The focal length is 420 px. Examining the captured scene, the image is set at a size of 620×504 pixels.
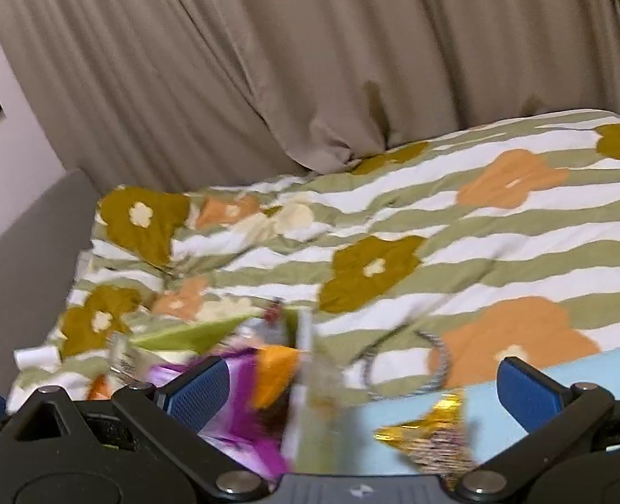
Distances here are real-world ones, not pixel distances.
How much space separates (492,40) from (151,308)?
128.7 centimetres

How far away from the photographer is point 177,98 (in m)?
1.358

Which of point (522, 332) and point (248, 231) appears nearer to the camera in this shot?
point (522, 332)

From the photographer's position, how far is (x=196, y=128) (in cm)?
143.5

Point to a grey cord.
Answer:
(432, 359)

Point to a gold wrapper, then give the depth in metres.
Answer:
[426, 432], 0.300 metres

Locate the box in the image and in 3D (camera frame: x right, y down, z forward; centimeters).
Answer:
(185, 335), at (-14.0, 9.0, 44.3)

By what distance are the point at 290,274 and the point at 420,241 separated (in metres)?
0.310

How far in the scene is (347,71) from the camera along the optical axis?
46.77 inches

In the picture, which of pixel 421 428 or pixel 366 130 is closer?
pixel 421 428

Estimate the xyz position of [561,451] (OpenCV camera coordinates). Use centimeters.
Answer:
(4.3, 3.5, 5.8)

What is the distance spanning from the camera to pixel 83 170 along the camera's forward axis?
1532 millimetres

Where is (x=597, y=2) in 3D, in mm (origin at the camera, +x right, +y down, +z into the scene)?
(858, -795, 892)

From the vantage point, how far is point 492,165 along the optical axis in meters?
0.955

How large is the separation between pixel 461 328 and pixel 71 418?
2.196 feet

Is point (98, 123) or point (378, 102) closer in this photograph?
point (378, 102)

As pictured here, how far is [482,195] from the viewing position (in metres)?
0.898

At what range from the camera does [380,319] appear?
742 mm

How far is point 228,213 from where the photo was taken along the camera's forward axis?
4.111 feet

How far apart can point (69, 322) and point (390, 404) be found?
3.282 feet
